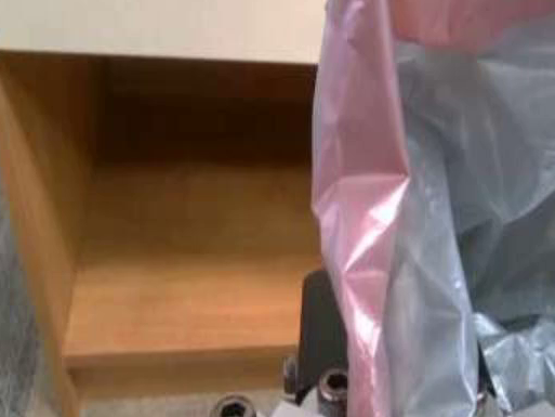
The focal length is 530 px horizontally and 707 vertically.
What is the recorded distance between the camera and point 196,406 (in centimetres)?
49.9

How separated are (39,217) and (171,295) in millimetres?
136

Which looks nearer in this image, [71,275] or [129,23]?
[129,23]

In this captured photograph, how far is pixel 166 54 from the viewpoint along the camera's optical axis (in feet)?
1.017

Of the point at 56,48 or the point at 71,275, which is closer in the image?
the point at 56,48

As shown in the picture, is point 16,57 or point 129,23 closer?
point 129,23

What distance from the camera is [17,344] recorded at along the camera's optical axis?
528 mm

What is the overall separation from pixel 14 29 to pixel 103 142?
1.023ft

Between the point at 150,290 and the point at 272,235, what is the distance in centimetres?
12.7

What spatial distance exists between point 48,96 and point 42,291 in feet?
0.354

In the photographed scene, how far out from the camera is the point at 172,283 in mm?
492

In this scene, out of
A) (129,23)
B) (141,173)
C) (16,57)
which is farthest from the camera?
(141,173)

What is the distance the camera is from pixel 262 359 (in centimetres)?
47.8

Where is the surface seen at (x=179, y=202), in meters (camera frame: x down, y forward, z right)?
(-0.004, 0.558, -0.100)

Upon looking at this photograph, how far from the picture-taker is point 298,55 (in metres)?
0.319

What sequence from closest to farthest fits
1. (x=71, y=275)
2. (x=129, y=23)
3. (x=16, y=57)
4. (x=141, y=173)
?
(x=129, y=23), (x=16, y=57), (x=71, y=275), (x=141, y=173)

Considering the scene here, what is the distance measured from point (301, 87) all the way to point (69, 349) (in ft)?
1.228

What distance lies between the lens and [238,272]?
1.663ft

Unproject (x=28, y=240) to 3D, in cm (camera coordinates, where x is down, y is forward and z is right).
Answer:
(1.7, 37.4, -16.9)

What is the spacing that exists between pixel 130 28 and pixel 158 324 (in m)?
0.223

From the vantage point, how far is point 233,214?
55.3cm

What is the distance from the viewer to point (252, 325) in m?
0.472

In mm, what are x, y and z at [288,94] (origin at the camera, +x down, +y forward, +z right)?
(-108, 685, 15)
